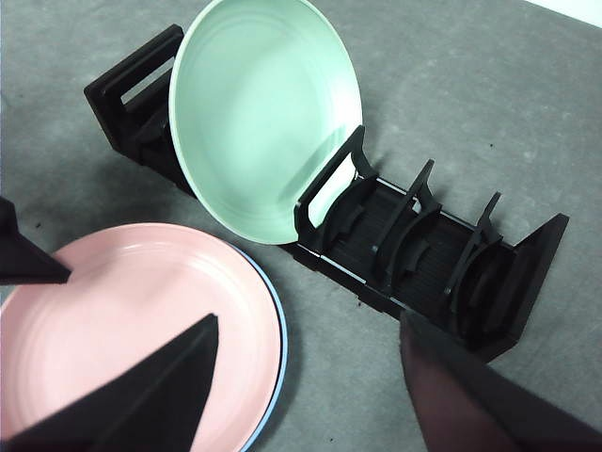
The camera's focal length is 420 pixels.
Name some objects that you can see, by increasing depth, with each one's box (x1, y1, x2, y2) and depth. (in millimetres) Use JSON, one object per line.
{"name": "blue plate", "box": [232, 246, 288, 452], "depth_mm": 338}
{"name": "pink plate", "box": [0, 224, 281, 452], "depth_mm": 357}
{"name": "light green plate", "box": [169, 0, 362, 244], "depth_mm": 360}
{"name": "black dish rack", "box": [85, 25, 568, 361], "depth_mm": 360}

